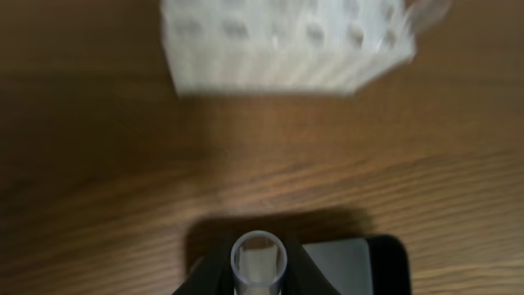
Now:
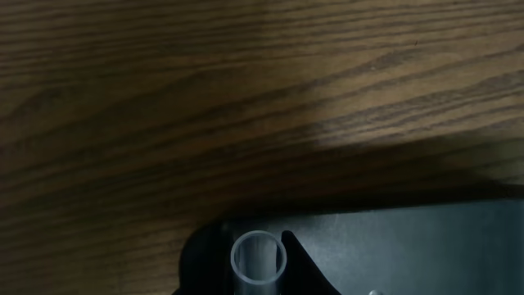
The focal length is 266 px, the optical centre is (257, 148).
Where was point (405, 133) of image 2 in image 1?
[306, 207]
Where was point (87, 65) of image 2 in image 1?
[120, 162]
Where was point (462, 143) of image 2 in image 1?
[335, 212]
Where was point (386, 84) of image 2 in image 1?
[295, 180]
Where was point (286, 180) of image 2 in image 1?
[241, 235]
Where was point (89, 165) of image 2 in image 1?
[113, 227]
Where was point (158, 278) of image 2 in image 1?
out of view
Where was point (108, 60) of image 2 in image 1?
[135, 160]
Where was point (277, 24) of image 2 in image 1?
[237, 145]
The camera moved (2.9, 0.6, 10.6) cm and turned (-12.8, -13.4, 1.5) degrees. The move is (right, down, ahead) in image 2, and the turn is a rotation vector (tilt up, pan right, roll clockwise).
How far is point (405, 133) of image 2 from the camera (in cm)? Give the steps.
In image 1: (306, 207)
Lens distortion: small
Corrected for the turn = (306, 207) rotated by (12.8, 13.4, -1.5) degrees = (373, 146)
Disparity in x = 373 − 405 = -32 px
Pixels from centre = 373 − 257 = 116 px
Depth = (focal length × move right − pixels from centre × move ahead) / disparity = (266 × 2.9 − 116 × 10.6) / (-32) = (771.4 − 1229.6) / (-32) = -458.2 / (-32) = 14.3 cm
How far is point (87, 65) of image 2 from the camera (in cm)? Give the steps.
In image 1: (120, 162)
Lens distortion: small
Corrected for the turn = (120, 162) rotated by (12.8, 13.4, -1.5) degrees = (190, 106)
Disparity in x = 190 − 87 = 103 px
Pixels from centre = 190 − 257 = -67 px
Depth = (focal length × move right − pixels from centre × move ahead) / disparity = (266 × 2.9 − (-67) × 10.6) / 103 = (771.4 − (-710.2)) / 103 = 1481.6 / 103 = 14.4 cm
